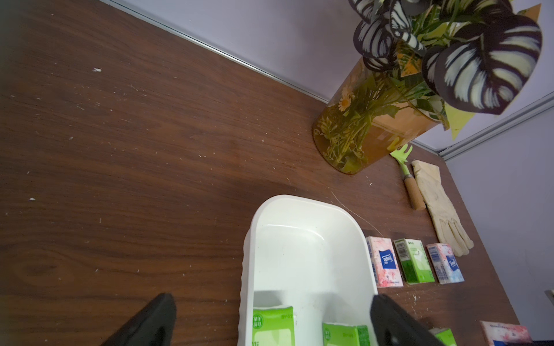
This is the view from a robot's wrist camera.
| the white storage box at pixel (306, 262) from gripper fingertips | 197 mm |
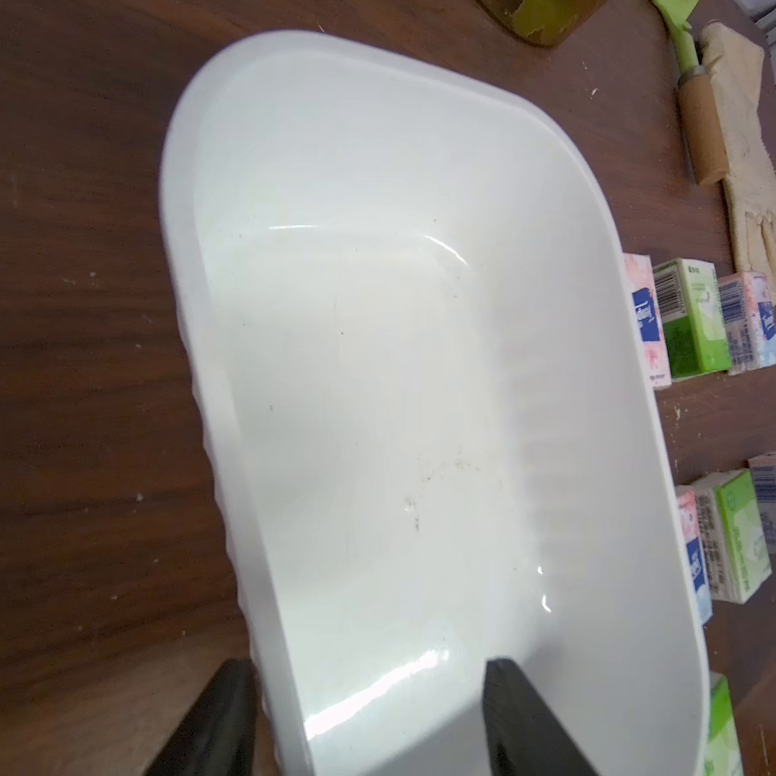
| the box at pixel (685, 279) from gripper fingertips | 319 mm |
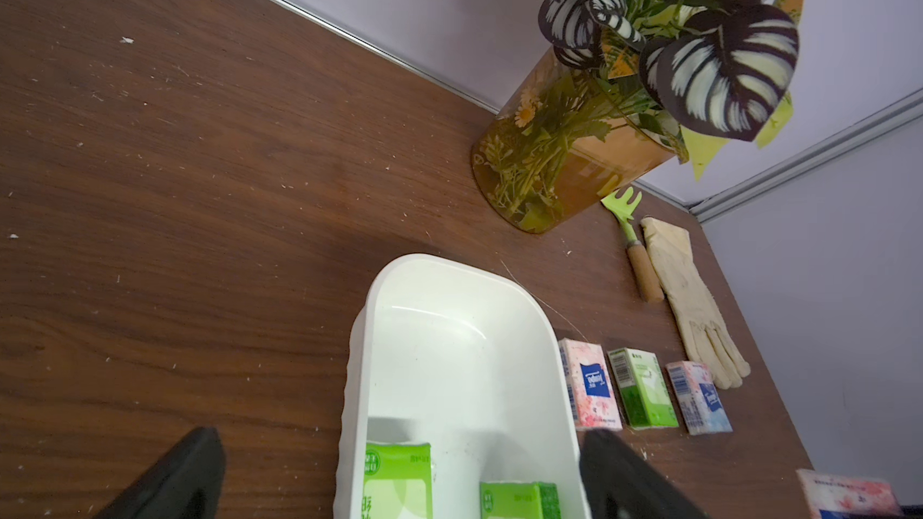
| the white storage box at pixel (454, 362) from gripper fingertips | 228 mm |
